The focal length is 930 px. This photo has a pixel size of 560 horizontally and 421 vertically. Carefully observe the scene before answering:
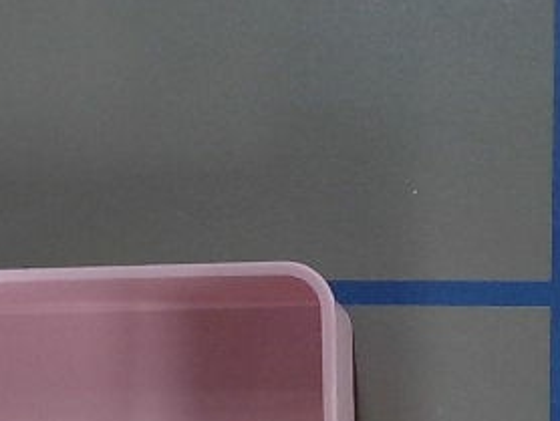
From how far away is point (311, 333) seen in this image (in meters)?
0.383

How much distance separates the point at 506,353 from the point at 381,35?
0.142 metres

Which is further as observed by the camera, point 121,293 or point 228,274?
point 121,293

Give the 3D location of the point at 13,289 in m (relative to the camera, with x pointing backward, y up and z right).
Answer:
(-0.333, -0.028, -0.093)

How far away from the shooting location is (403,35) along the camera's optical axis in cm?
39.2

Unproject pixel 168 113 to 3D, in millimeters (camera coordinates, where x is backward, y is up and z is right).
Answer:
(-410, 41, -47)

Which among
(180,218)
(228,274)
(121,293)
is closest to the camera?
(228,274)

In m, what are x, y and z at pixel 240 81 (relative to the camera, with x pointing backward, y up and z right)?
(-0.405, 0.054, -0.016)

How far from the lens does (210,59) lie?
0.409 metres

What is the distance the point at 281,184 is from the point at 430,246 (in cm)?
6.8

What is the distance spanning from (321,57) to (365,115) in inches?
1.23

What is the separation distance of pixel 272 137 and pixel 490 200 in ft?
0.311

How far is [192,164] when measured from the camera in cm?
40.5

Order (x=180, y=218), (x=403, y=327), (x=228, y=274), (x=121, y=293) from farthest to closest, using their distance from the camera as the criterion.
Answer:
(x=180, y=218) → (x=403, y=327) → (x=121, y=293) → (x=228, y=274)

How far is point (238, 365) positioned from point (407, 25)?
0.158 meters

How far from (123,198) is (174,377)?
0.080 metres

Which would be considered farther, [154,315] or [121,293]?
[154,315]

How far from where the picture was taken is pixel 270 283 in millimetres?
313

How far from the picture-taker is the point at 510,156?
377 millimetres

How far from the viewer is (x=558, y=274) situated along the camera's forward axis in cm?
36.7

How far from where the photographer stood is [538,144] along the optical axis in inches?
14.77

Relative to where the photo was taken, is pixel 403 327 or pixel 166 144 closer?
pixel 403 327

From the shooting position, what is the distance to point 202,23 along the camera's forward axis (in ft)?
1.350
